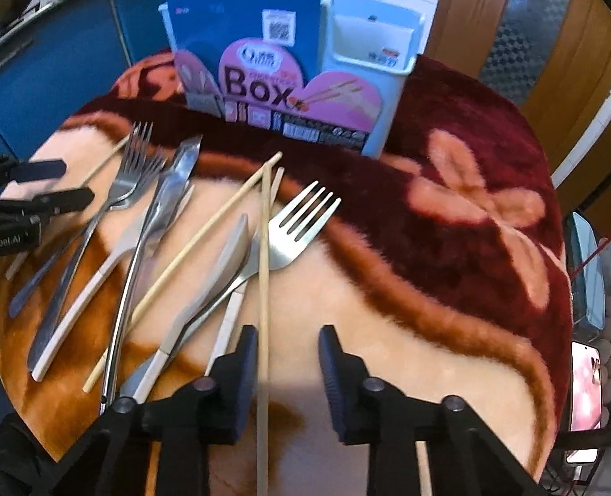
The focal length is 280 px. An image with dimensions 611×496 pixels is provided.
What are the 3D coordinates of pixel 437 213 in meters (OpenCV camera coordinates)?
(0.089, -0.024, 0.168)

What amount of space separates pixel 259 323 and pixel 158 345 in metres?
0.053

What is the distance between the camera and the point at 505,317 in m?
0.136

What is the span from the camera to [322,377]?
0.384 feet

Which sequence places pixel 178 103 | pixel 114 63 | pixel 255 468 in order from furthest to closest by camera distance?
1. pixel 114 63
2. pixel 178 103
3. pixel 255 468

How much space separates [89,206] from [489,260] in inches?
11.36

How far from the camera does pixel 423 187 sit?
0.582 ft

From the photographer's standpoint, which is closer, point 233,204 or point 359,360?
point 359,360

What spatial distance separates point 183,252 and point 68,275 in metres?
0.091

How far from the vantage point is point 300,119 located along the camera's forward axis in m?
0.180

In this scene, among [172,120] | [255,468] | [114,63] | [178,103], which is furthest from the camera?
[114,63]

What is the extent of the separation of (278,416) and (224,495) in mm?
52

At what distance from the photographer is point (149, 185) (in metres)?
0.167

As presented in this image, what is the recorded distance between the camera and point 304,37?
0.124m

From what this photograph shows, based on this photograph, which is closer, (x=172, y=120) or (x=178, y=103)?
(x=172, y=120)

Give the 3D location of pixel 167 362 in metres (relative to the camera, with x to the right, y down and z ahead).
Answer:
(-0.065, 0.054, 0.110)

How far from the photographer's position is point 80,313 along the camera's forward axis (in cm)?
11.7

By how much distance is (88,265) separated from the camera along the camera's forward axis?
5.32 inches

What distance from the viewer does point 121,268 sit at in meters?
0.135

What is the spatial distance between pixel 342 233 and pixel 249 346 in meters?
0.083

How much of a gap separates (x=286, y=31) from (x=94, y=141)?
20.9 cm

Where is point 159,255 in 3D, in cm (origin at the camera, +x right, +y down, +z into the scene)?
(-8.3, 0.3, 14.1)

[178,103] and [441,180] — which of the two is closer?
[441,180]
